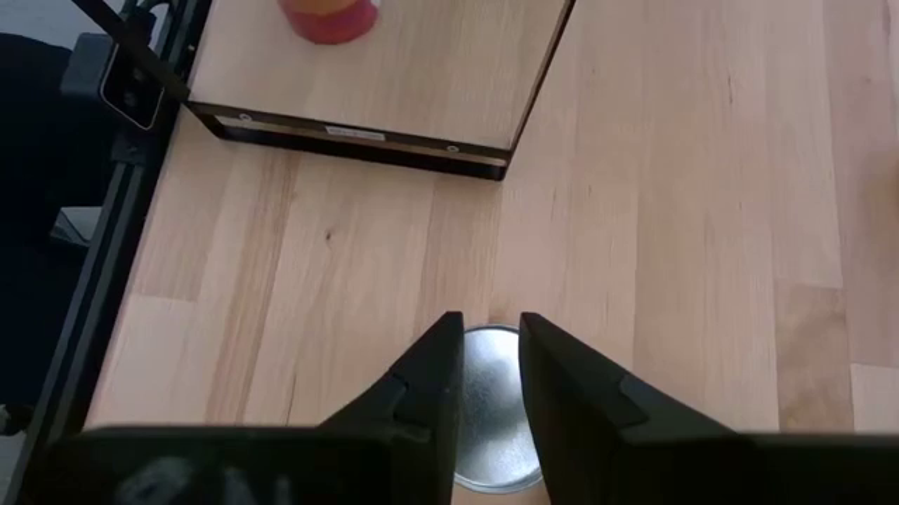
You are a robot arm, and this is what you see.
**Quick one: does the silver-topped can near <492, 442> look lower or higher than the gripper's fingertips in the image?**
Lower.

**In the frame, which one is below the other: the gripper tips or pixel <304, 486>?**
Pixel <304, 486>.

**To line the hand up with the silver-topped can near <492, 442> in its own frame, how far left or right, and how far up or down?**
Right by 7 millimetres, down by 85 millimetres.

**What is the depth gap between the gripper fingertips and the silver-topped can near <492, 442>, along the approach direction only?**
55 millimetres.

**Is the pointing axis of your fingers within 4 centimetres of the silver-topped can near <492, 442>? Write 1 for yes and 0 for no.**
0

